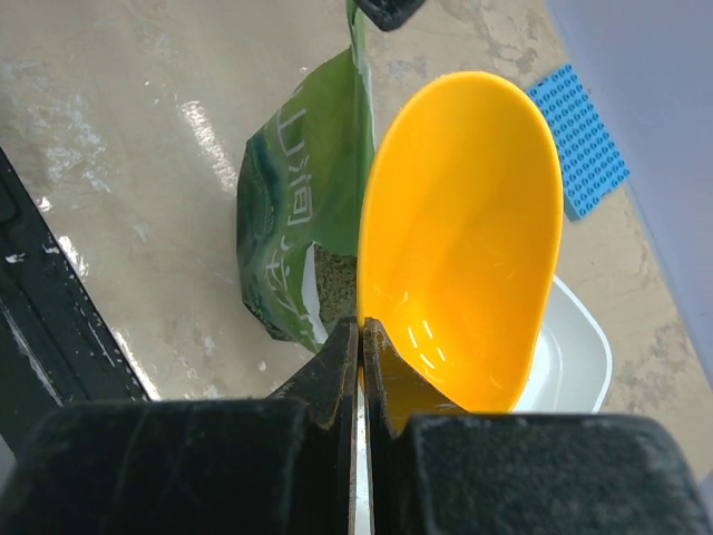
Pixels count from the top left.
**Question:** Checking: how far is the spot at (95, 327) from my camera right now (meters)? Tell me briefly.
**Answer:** Close to 0.411 meters.

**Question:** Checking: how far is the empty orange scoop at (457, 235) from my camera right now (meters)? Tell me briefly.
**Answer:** Close to 0.152 meters.

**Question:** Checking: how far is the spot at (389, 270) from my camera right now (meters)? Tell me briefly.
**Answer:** Close to 0.150 meters.

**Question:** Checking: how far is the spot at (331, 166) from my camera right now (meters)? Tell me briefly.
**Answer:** Close to 0.255 meters.

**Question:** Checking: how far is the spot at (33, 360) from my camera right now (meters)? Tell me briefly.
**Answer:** Close to 0.388 meters.

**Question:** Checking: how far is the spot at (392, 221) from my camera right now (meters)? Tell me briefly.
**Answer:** Close to 0.138 meters.

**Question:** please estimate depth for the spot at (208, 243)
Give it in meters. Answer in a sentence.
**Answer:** It's about 0.455 meters away.

